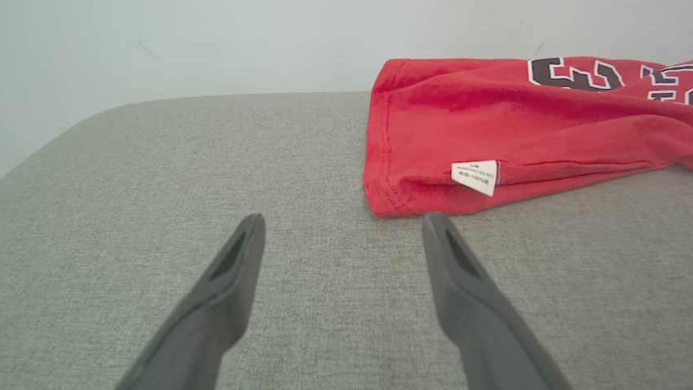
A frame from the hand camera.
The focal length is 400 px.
Could you work out the distance between the surface at (23, 45) and the jersey located at (549, 125) in centimetres? Use a full sentence. The segment joining the surface at (23, 45) and the jersey located at (549, 125) has a length of 73.5cm.
Which lies at the greater depth: the surface at (91, 320) or the surface at (227, 207)? Use a full sentence. Of the surface at (91, 320) and the surface at (227, 207), the one farther from the camera is the surface at (227, 207).
Not the pixel distance, the real one: how far is the surface at (657, 216) from the surface at (227, 207) in centimetres? Use a full sentence. The surface at (227, 207) lies at a distance from the surface at (657, 216) of about 26.8cm.
